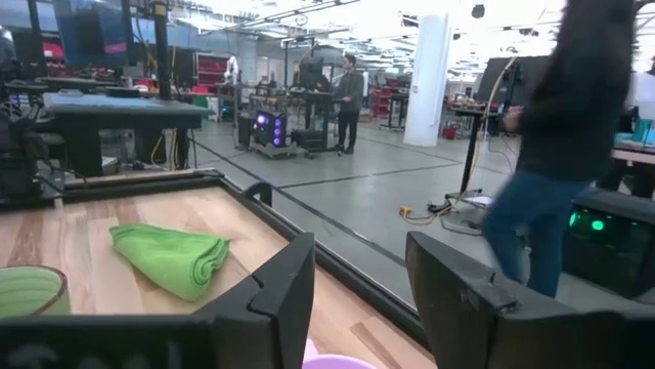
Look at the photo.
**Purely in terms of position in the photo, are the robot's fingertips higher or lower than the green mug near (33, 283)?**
higher

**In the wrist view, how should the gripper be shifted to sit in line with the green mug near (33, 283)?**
23.2 cm to the left and 9.9 cm down

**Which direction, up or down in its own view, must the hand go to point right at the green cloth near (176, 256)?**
down

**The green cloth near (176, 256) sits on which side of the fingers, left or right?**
left

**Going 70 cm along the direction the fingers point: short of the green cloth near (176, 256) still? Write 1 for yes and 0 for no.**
0

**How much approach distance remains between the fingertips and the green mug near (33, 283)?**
10.9 cm

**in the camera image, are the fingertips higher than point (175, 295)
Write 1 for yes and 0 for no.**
1

